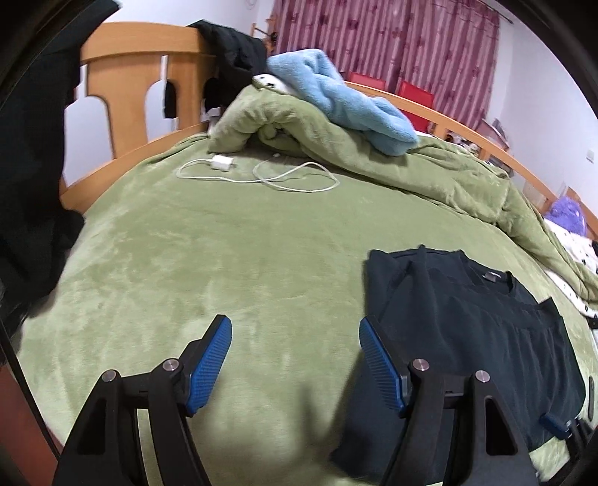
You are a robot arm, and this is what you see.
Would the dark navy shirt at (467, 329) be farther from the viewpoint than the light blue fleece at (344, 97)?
No.
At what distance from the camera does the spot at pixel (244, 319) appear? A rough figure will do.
Estimated at 22 centimeters.
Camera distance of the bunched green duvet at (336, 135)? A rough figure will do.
49 centimeters.
